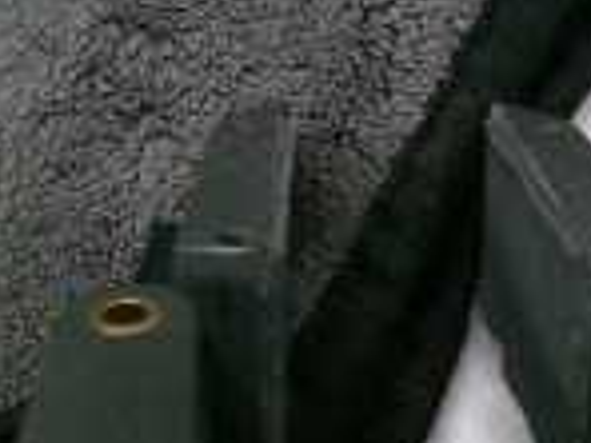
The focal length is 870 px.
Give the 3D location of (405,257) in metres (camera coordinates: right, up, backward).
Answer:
(0.012, -0.004, -0.093)

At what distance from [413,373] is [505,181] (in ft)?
0.075

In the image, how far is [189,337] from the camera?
6.6cm

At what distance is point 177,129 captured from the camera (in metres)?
0.109

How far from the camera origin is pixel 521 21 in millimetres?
99

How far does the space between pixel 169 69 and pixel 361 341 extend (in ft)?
0.147

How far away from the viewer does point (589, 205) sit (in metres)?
0.073

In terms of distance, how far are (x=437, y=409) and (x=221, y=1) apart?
0.059 meters

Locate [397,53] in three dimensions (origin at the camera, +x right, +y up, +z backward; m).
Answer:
(0.012, 0.020, -0.101)

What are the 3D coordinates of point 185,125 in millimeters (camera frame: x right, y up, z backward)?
(-14, 12, -109)

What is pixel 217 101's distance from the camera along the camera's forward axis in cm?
10.9

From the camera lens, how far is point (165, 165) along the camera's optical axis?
10.7 centimetres

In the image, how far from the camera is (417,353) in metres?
0.093

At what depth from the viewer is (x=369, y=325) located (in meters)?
0.092

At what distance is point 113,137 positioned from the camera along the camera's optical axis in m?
0.109

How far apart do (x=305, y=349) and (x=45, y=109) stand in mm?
48
